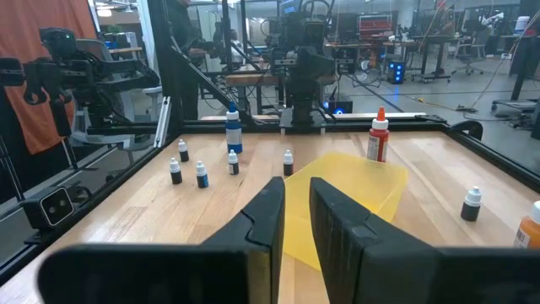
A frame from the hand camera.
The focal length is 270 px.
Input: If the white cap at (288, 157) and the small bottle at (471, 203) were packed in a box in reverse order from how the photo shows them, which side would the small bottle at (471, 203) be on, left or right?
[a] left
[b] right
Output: a
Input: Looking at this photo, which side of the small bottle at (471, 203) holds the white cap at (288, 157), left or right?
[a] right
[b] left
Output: b
